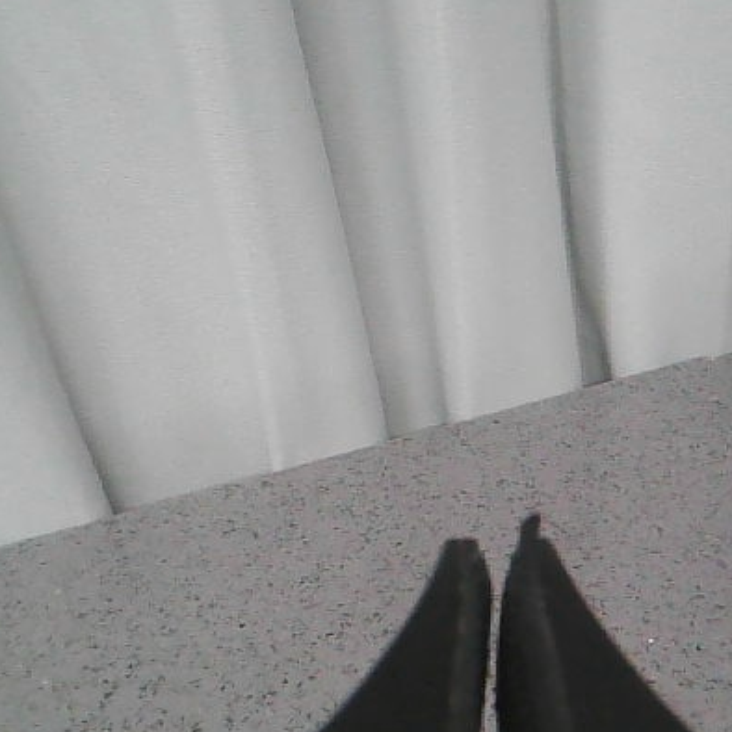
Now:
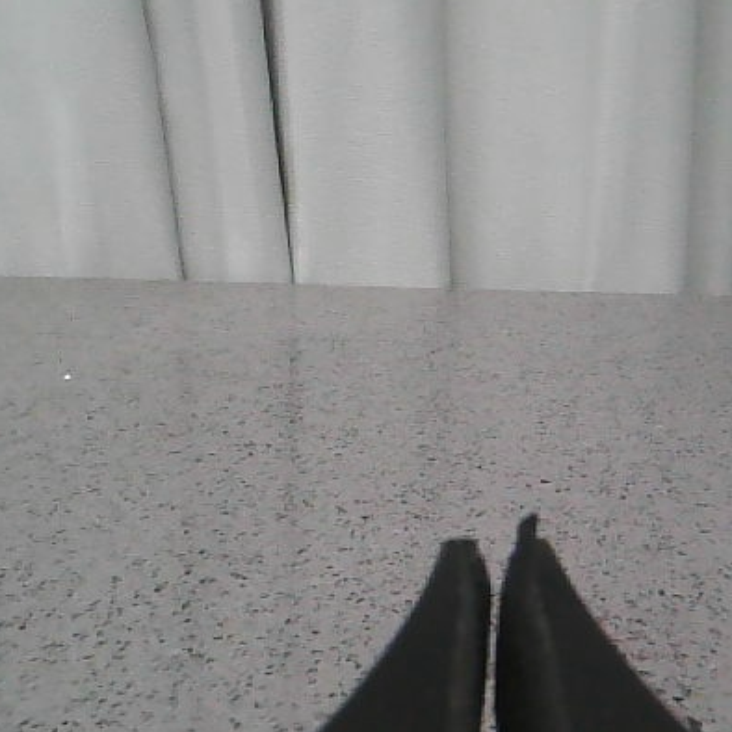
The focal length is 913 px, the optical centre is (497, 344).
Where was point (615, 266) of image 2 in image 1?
[302, 439]
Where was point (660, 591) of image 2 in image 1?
out of view
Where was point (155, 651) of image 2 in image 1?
out of view
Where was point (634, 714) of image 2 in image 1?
on the gripper
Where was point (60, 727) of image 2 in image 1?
out of view
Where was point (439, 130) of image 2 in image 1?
[31, 349]
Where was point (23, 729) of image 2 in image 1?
out of view
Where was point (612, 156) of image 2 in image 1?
[266, 335]
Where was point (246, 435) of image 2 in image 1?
out of view
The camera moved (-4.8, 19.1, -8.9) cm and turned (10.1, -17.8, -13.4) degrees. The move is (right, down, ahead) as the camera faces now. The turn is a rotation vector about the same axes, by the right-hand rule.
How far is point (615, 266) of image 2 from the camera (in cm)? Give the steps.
Same point in image 1: (302, 439)
Lens distortion: small
Without the rotation = (302, 439) rotated by (-10.1, 17.8, 13.4) degrees = (549, 587)
Parallax in y = 587 - 266 = 321 px
Pixels from centre = 587 - 344 = 243 px
Depth = (focal length × move down - pixels from centre × move ahead) / parallax = (913 × 19.1 - 243 × (-8.9)) / 321 = (17438.3 - (-2162.7)) / 321 = 19601 / 321 = 61.1 cm
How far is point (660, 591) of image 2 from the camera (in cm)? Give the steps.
Same point in image 1: out of view, so can't triangulate
Depth ≈ 29.4 cm
